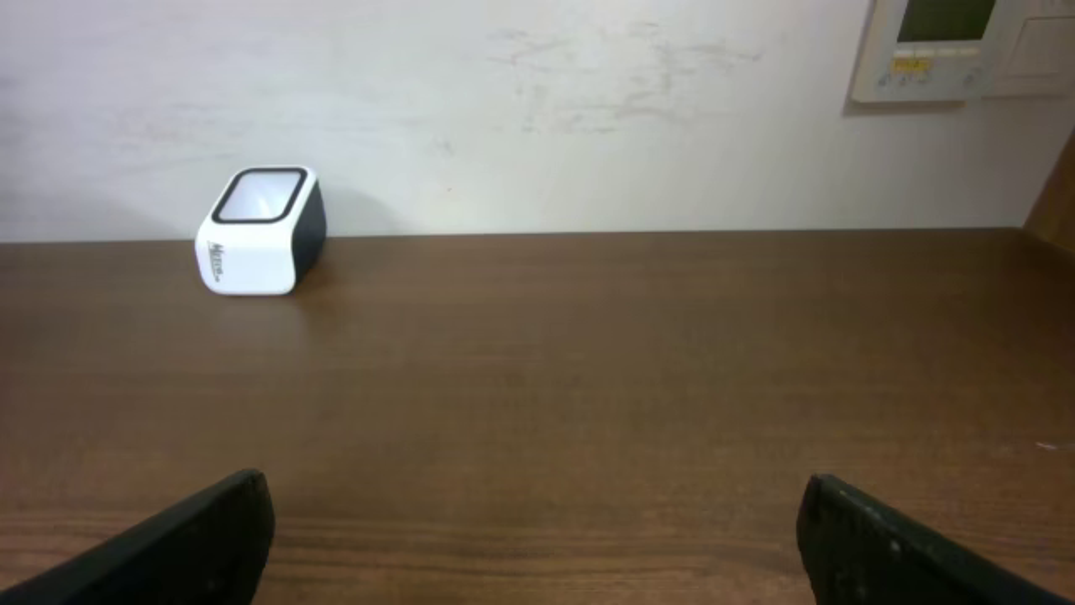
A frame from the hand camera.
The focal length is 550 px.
### Set the gripper width for the scanner @ 261,231: how wide is it?
12cm

### I'd like the distance from the camera to the scanner @ 261,231.
49cm

### How far away does the control panel @ 958,47 sit from the point where this was shot?
54cm

